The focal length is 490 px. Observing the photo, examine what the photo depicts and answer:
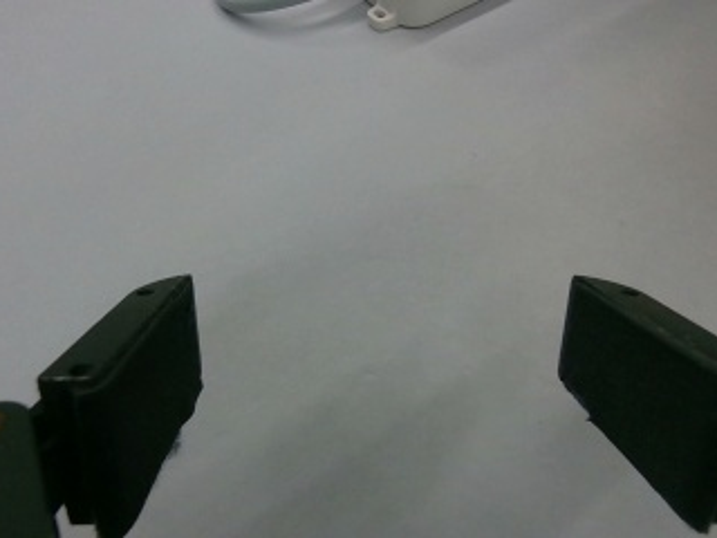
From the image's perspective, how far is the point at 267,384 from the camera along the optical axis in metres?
0.138

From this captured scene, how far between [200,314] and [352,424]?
0.197ft

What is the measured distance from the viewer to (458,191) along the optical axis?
0.171 meters

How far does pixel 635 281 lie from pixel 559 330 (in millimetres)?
29

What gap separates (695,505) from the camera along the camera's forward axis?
72 mm

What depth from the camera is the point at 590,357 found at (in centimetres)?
9.1

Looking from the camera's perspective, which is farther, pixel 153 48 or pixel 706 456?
pixel 153 48

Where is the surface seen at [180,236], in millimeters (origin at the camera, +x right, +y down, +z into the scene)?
(-63, -12, 170)

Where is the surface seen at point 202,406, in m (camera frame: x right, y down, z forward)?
(-0.044, 0.039, 0.136)

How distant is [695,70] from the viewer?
0.194 metres

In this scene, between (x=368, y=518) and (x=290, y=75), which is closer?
(x=368, y=518)

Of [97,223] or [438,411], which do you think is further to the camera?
[97,223]

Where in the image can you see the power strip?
(417,10)

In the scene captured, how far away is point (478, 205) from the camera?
0.167m

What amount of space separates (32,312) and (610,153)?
206 mm

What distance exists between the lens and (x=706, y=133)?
0.576ft

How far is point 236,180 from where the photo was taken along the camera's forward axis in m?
0.183

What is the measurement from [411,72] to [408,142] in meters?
0.042
